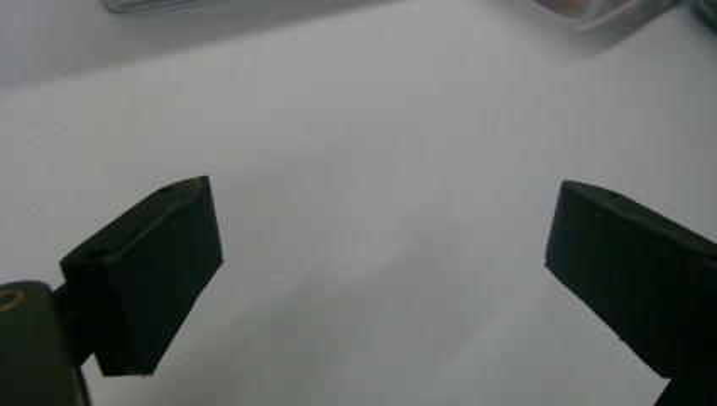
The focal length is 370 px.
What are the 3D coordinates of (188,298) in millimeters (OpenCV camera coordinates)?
(-38, 22, 83)

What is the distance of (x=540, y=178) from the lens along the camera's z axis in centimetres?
19.1

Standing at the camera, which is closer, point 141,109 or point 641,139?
point 141,109

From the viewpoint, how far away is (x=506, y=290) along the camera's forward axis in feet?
0.493

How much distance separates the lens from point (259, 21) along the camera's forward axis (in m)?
0.228

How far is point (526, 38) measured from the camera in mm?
272

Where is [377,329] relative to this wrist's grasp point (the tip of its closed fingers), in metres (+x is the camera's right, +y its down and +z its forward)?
(-0.003, 0.043, 0.021)

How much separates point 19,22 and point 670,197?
1.179 feet

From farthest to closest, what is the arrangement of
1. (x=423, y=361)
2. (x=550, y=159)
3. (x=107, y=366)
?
1. (x=550, y=159)
2. (x=423, y=361)
3. (x=107, y=366)

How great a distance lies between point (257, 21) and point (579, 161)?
20.8 centimetres

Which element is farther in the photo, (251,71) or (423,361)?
(251,71)

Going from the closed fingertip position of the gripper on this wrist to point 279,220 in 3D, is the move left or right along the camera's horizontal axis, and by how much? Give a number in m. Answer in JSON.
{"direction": "left", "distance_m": 0.042}

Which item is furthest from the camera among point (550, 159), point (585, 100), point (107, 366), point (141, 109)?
point (585, 100)

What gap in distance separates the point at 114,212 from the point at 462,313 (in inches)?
5.51

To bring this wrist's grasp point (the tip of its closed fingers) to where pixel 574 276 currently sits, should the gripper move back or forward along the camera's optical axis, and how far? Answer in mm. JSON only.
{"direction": "back", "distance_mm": 23}

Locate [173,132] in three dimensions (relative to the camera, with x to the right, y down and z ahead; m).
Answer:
(-0.085, -0.032, 0.168)

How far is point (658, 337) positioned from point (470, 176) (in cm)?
12.0

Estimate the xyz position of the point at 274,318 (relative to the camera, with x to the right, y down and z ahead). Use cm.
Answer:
(-2.9, 4.1, 12.9)

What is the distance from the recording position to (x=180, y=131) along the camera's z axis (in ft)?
0.555

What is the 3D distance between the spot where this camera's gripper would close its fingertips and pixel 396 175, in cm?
6.6

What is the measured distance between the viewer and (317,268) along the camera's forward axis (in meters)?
0.142

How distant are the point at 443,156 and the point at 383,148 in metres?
0.032

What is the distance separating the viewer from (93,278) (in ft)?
0.199

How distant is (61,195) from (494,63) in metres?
0.249

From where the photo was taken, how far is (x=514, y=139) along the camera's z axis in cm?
20.4

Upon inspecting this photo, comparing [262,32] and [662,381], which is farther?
[262,32]

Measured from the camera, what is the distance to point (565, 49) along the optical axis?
0.272m
